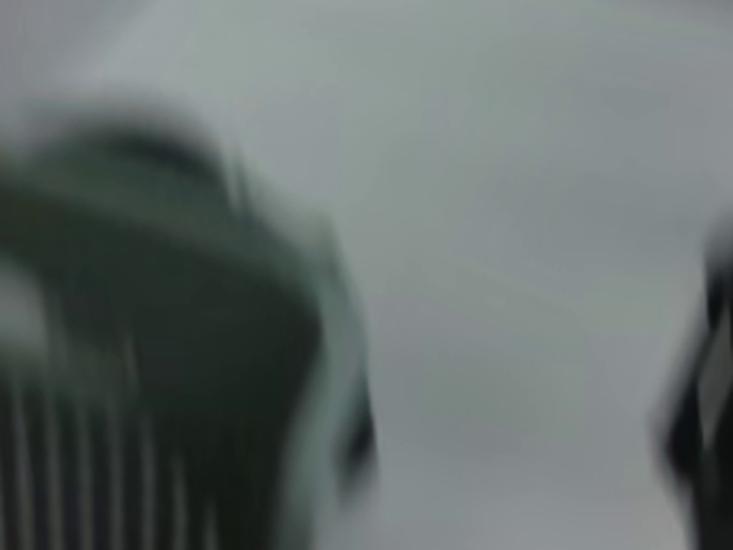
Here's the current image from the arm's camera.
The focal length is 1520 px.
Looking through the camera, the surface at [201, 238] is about 39.1 centimeters away.
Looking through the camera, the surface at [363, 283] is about 70.7 centimeters away.
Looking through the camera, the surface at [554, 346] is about 68.4 centimeters away.
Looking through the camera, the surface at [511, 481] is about 61.5 centimeters away.
